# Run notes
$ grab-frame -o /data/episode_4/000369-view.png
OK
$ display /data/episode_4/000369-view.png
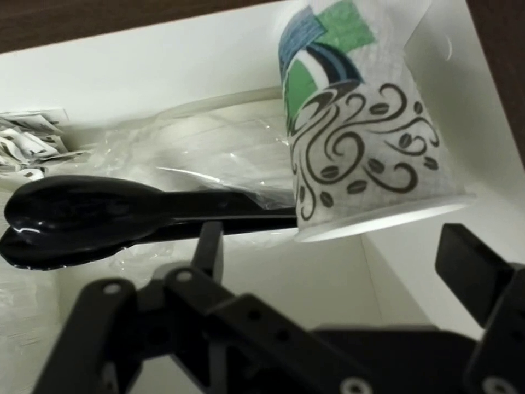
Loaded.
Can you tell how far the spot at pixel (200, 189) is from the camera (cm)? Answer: 24.5 centimeters.
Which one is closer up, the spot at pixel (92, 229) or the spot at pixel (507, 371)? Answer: The spot at pixel (507, 371).
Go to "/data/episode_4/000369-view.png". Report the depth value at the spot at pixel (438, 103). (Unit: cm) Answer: 23.8 centimeters.
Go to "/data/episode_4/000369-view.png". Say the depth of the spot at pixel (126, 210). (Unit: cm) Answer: 22.1 centimeters.
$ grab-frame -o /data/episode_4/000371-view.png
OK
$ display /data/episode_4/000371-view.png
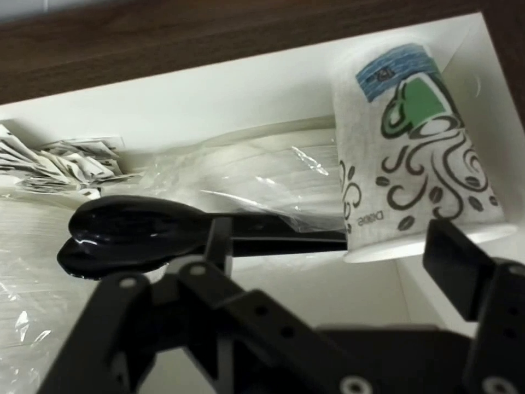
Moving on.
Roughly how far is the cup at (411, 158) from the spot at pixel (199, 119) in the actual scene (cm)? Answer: 14.4 centimeters.
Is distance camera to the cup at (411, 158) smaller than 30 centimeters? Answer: Yes.
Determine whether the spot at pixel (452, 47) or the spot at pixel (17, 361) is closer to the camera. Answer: The spot at pixel (452, 47).
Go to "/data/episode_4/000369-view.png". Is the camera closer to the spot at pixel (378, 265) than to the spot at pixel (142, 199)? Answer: No.
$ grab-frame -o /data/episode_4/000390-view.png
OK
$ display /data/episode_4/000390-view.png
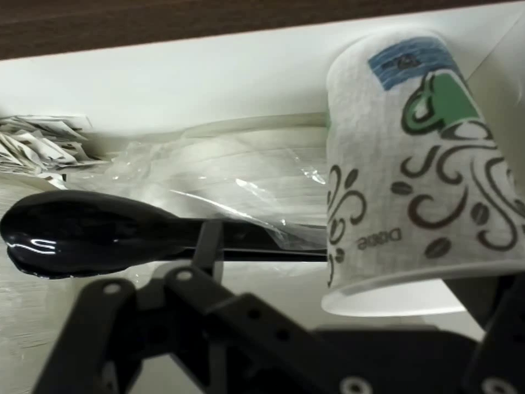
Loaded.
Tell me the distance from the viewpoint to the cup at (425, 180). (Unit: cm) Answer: 14.0 centimeters.
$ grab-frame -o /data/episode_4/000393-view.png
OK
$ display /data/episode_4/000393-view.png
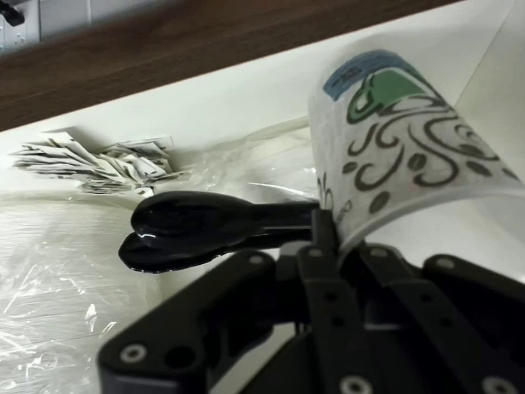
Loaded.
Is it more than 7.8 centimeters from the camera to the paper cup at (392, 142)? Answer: Yes.
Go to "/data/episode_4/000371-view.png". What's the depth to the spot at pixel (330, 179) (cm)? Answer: 26.4 centimeters.
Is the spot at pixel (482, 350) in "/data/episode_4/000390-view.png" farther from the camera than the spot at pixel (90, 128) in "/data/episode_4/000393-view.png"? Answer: No.
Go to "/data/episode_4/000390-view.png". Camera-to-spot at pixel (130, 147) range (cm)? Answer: 25.6 centimeters.
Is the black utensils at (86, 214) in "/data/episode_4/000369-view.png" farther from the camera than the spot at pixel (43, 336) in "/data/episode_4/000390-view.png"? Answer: No.
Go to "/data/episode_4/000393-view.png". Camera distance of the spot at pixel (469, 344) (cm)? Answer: 8.2 centimeters.
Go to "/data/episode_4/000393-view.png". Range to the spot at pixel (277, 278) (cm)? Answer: 12.0 centimeters.
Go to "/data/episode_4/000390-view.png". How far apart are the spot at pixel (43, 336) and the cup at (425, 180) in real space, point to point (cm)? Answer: 30.8 centimeters.
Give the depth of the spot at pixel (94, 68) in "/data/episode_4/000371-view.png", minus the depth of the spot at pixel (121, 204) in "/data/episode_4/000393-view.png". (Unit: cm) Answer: -17.3 centimeters.
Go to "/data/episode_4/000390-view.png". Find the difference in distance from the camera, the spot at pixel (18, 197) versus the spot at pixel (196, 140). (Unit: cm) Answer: 8.2 centimeters.
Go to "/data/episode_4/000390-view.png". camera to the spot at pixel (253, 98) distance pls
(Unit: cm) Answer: 23.1 centimeters.
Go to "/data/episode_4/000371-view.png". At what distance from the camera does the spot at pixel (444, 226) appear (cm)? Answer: 15.3 centimeters.
